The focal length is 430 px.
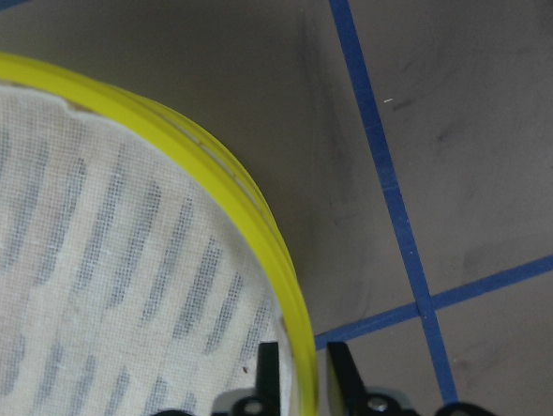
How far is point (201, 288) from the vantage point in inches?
6.46

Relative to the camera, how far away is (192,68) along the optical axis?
23.3cm

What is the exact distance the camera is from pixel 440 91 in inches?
9.58

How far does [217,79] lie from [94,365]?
0.499 ft

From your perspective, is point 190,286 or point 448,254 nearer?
point 190,286

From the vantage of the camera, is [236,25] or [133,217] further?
[236,25]

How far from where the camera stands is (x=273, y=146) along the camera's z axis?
0.796 ft

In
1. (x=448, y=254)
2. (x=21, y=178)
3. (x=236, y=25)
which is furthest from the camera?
(x=448, y=254)

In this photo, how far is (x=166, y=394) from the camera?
17.0cm

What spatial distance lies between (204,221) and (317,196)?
0.348 feet

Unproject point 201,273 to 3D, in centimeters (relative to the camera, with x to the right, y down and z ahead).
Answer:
(-2.8, 2.5, 16.2)

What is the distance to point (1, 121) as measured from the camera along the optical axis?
5.64 inches

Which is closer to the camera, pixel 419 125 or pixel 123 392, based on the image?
pixel 123 392

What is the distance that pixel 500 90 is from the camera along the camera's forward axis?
0.245 m

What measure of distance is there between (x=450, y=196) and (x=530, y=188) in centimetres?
4.9

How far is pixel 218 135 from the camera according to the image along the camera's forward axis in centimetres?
24.0

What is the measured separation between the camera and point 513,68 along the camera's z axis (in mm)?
244

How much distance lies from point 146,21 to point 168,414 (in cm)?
19.6

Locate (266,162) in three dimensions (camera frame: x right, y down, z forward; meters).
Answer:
(-0.006, -0.025, 0.244)

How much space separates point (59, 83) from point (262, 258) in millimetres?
75

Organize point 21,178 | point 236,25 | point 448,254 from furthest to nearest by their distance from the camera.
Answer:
1. point 448,254
2. point 236,25
3. point 21,178

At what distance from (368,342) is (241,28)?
197 millimetres

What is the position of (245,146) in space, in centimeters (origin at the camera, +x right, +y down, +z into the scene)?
(-1.8, -3.4, 24.2)
